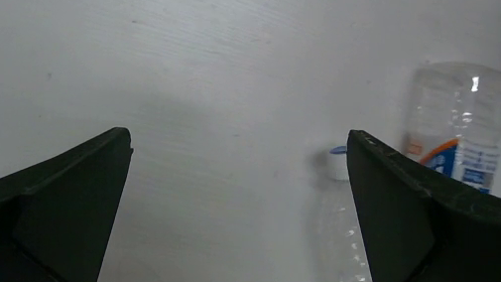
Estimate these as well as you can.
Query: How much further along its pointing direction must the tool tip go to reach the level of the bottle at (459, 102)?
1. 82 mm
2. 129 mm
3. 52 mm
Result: 2
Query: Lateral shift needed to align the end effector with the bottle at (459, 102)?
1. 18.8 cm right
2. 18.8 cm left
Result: 1
